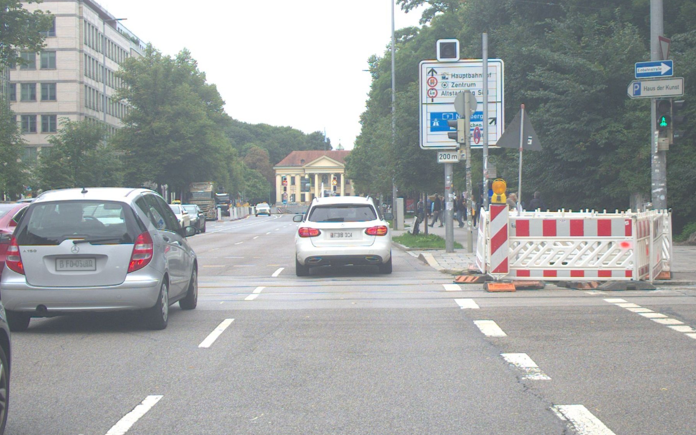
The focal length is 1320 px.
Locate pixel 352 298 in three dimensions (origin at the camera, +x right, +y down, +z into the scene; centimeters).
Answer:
(6, 116, 1902)

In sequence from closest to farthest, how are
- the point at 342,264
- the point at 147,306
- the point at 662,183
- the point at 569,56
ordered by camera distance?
the point at 147,306, the point at 342,264, the point at 662,183, the point at 569,56

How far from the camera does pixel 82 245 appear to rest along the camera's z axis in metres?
13.7

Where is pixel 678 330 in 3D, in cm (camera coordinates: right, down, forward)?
(358, 121, 1435)

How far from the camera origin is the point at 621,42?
133ft

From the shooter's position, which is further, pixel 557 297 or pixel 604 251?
pixel 604 251

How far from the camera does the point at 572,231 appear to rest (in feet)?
64.4

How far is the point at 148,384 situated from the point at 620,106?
105 feet

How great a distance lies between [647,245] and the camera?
1943 cm

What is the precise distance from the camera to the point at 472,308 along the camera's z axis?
17.1 m

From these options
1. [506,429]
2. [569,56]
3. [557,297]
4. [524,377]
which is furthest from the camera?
[569,56]

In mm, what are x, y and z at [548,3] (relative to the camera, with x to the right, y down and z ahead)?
(7203, -7602, 47359)

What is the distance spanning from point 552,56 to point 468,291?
24.4 m

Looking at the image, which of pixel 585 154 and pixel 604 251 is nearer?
pixel 604 251

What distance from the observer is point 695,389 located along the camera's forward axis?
34.1ft

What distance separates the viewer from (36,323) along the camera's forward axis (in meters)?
14.0

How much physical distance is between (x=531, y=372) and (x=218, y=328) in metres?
4.72

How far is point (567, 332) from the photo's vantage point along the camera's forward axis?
1432 cm

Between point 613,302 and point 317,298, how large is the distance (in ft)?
14.0

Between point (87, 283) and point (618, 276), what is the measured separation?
8.90 m

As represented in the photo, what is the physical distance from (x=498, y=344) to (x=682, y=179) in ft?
86.0

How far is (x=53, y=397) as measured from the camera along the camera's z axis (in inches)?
393

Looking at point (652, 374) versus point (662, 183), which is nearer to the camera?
point (652, 374)
